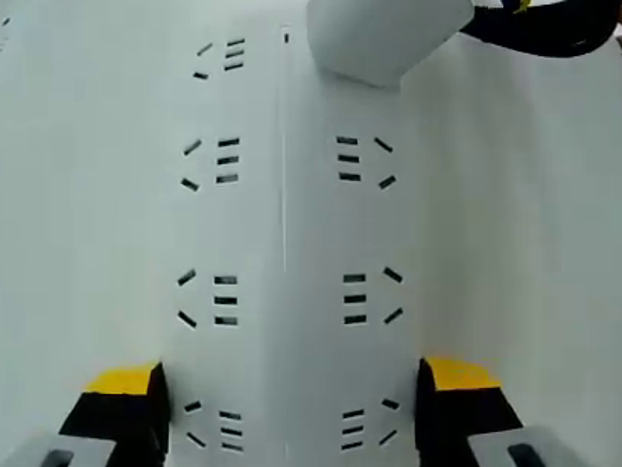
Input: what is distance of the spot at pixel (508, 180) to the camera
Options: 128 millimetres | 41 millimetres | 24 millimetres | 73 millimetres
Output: 128 millimetres
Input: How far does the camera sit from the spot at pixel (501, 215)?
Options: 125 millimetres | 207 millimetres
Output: 125 millimetres
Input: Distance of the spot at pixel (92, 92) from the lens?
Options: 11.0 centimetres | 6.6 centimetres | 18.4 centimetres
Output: 11.0 centimetres
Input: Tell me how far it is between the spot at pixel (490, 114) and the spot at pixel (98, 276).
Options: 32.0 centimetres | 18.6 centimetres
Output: 18.6 centimetres
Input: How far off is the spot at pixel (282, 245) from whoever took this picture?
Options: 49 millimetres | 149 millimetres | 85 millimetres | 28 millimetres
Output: 85 millimetres
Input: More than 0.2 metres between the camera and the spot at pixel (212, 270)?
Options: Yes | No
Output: No
